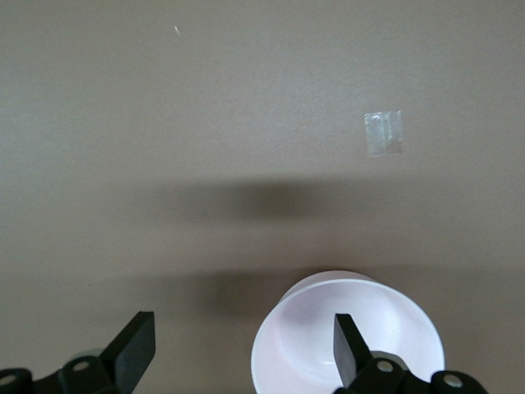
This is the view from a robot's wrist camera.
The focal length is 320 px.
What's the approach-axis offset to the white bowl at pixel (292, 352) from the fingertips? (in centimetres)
Around 7.4 centimetres to go.
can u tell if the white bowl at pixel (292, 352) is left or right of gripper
Right, that's it.
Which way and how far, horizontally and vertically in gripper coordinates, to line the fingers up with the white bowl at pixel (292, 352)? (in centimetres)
It's 3.1 centimetres to the right and 6.1 centimetres down in the gripper's frame.
